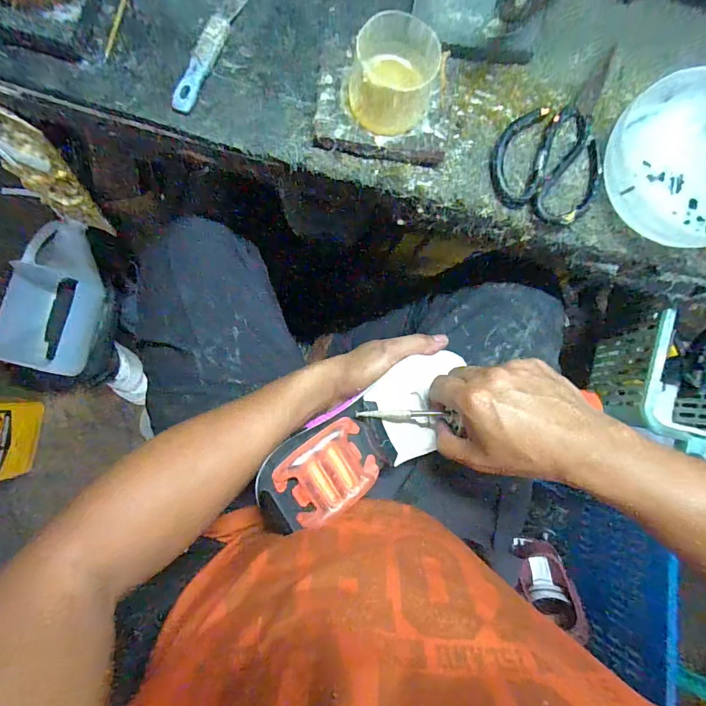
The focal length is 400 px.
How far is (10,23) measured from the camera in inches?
13.24

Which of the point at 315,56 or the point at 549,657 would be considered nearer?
the point at 549,657

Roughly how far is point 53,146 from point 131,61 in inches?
5.13

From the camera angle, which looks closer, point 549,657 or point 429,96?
point 549,657

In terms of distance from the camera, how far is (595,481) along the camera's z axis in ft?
0.940

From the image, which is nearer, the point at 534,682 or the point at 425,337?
the point at 534,682

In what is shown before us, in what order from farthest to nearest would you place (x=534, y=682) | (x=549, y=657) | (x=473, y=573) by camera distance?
1. (x=473, y=573)
2. (x=549, y=657)
3. (x=534, y=682)

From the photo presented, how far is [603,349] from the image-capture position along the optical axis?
1.934 feet

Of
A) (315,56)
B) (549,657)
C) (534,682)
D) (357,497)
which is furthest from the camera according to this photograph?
(315,56)

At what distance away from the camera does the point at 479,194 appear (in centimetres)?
38.7

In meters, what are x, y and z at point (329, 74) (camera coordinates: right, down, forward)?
(-0.023, -0.244, 0.377)

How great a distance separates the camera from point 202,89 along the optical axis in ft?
1.197

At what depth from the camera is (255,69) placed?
0.379 meters

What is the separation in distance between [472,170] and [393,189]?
0.244 feet

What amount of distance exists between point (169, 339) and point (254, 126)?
0.212 m

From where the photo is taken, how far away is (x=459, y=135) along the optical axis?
1.273ft

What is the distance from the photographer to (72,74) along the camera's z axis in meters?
0.352

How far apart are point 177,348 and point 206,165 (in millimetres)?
173

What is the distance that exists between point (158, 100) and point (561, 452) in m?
0.438

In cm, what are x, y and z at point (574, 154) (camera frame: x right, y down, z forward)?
(20.0, -17.8, 39.2)

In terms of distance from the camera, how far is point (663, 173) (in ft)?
1.313

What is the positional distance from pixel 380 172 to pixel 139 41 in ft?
0.784

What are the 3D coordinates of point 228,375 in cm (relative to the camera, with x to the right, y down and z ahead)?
(-13.3, 2.6, 42.1)
